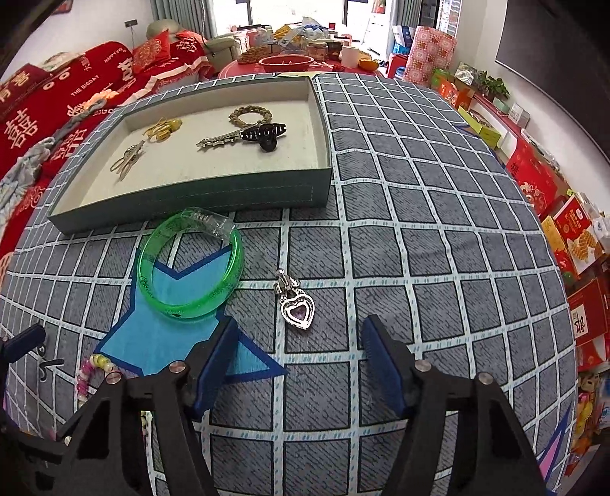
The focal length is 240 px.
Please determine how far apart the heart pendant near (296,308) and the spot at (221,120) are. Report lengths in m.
0.240
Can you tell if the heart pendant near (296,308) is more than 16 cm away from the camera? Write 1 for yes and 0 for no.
0
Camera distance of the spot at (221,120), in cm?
23.5
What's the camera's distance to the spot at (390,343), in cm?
8.9
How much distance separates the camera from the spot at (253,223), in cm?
15.9
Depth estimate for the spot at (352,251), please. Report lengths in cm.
14.7
